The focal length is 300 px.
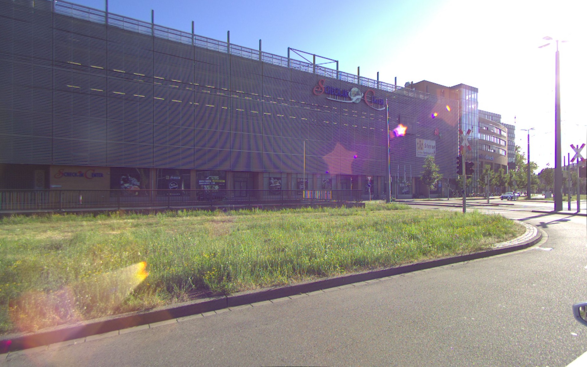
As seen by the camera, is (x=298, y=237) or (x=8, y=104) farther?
(x=8, y=104)

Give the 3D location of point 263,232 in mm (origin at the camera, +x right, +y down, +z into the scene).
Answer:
(-1041, 1448, 9643)

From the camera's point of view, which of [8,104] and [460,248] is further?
[8,104]

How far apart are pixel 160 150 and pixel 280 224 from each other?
3536 cm

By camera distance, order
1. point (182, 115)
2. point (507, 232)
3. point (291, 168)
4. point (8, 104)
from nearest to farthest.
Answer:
point (507, 232) → point (8, 104) → point (182, 115) → point (291, 168)

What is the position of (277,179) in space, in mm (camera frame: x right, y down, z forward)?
(-3165, -1082, 50932)

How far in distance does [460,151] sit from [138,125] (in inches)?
1500

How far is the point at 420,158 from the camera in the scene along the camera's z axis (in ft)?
229

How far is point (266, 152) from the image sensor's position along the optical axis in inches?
1958

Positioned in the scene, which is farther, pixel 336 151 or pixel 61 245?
pixel 336 151

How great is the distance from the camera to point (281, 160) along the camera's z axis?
167 ft

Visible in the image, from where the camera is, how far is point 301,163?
2073 inches

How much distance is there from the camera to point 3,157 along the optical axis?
109 ft

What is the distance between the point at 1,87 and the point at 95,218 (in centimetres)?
3191

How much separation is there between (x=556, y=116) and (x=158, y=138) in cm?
4251

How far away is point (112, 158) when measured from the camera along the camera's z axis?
38.6 m

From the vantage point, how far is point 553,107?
22458 mm

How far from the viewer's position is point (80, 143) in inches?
1451

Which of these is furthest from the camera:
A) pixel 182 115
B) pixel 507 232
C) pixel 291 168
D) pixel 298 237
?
pixel 291 168

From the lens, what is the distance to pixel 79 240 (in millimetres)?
7411

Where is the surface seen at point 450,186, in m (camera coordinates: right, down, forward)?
(39.09, 0.14, 76.17)

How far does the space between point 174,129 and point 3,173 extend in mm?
24804

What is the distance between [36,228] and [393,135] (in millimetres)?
62905
